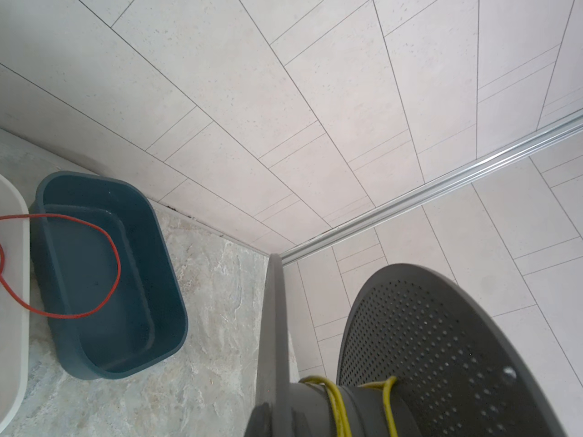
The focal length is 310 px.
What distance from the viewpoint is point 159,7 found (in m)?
0.351

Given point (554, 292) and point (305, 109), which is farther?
point (554, 292)

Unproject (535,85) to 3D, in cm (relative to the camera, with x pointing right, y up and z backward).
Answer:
(44.6, 22.6, -61.8)

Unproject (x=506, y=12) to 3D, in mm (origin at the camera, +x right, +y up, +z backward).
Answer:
(300, 268, -477)

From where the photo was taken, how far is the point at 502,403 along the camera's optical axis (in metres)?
0.081

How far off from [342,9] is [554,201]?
25.16 inches

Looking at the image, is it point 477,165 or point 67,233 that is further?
point 477,165

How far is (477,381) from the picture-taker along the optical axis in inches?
3.55

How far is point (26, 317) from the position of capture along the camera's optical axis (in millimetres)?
260

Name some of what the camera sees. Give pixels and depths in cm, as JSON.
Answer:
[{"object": "white tray", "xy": [20, 237], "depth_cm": 28.9}]

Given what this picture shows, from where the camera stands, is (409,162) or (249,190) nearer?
(249,190)

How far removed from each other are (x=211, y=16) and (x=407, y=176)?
57.2 cm

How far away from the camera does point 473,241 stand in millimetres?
766

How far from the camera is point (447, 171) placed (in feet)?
2.644

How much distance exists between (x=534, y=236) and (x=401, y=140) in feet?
1.226

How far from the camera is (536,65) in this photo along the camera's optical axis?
22.74 inches

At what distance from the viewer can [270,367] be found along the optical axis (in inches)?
3.35

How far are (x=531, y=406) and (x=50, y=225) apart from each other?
1.581 feet
